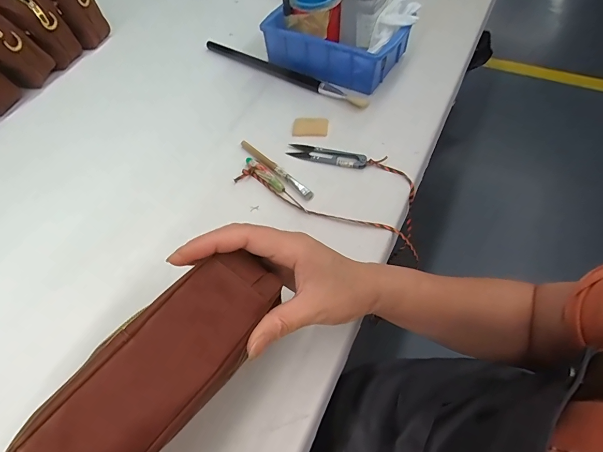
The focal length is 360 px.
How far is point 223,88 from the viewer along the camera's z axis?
0.607 meters

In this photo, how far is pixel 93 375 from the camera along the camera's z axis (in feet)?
0.670

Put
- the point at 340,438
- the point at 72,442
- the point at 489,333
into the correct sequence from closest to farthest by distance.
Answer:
the point at 72,442 → the point at 489,333 → the point at 340,438

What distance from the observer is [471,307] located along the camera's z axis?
1.009 feet

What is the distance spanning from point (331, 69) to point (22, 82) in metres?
0.475

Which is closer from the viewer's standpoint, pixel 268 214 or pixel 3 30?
pixel 268 214

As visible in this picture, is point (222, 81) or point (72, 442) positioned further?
point (222, 81)

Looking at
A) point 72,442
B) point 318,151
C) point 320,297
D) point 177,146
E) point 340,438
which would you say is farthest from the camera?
point 177,146

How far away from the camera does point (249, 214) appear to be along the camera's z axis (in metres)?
0.423

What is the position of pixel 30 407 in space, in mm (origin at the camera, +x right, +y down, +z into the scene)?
(-247, 166, 325)

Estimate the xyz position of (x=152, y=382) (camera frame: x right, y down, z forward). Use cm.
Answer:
(-8.7, 9.2, 21.0)

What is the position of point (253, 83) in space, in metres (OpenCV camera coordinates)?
(-0.076, -0.228, 0.584)

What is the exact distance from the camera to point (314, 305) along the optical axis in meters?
0.247

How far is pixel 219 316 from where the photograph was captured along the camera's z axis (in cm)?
23.2

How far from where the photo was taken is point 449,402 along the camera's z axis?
408 mm

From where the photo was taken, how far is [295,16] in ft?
1.780

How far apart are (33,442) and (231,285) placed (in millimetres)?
131

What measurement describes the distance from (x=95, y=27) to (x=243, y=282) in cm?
62.7

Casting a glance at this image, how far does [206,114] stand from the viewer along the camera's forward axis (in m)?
0.613

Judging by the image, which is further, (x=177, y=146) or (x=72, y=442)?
(x=177, y=146)

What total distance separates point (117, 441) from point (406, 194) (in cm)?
37.4

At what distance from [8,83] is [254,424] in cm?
60.3

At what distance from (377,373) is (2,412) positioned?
469mm
